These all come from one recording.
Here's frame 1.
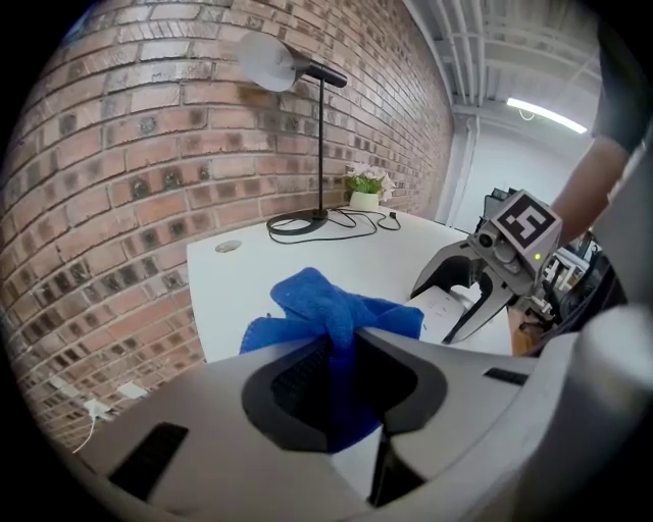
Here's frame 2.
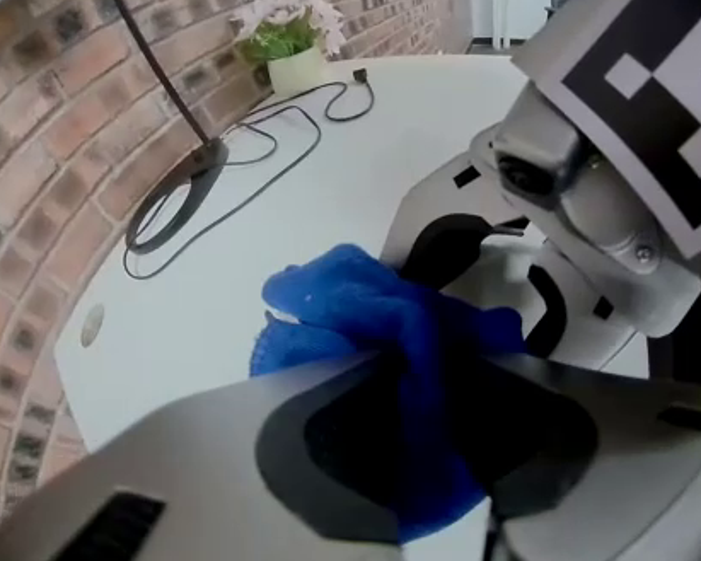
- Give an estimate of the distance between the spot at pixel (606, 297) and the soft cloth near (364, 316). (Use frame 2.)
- 94 millimetres
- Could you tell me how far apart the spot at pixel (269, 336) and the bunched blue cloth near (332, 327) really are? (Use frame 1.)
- 45 millimetres
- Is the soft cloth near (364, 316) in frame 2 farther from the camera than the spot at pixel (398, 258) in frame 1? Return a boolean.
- False
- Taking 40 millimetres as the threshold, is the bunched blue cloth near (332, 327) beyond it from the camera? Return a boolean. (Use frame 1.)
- True
